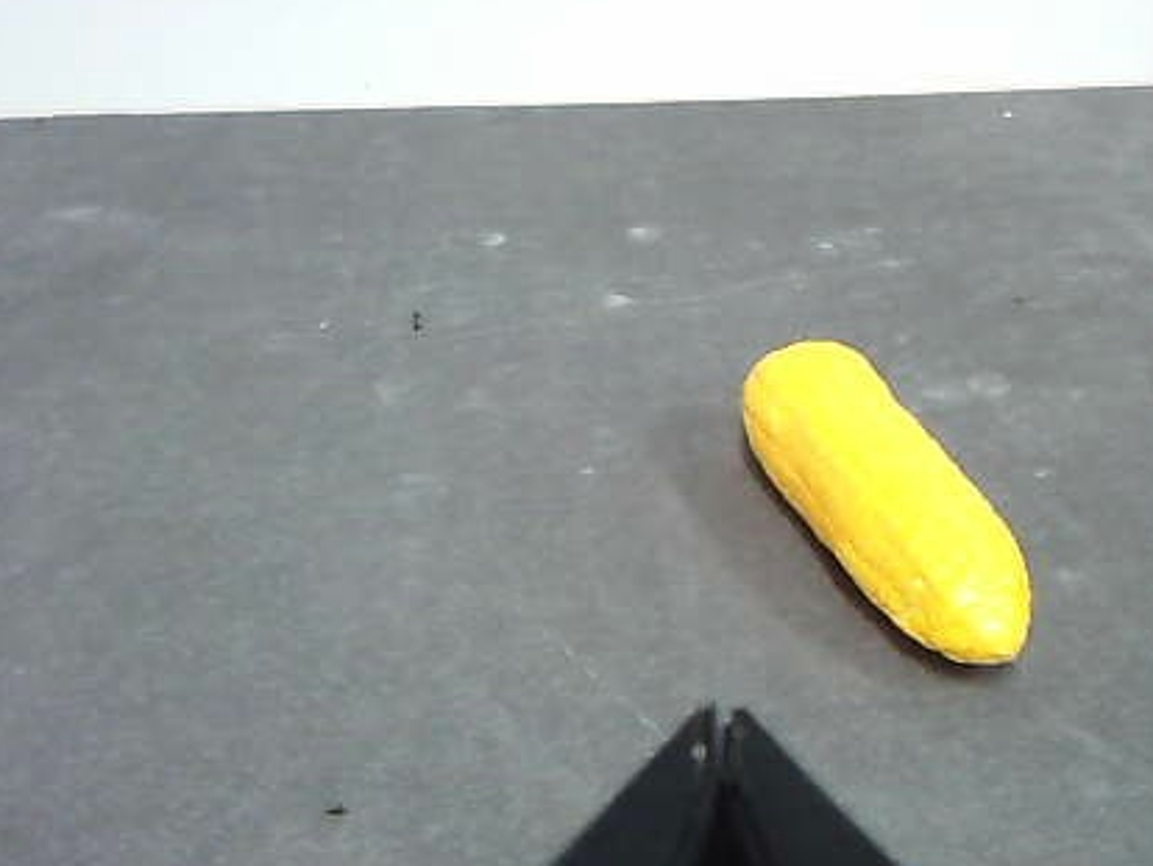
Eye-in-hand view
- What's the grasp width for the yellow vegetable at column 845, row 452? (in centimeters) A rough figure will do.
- 4 centimeters.
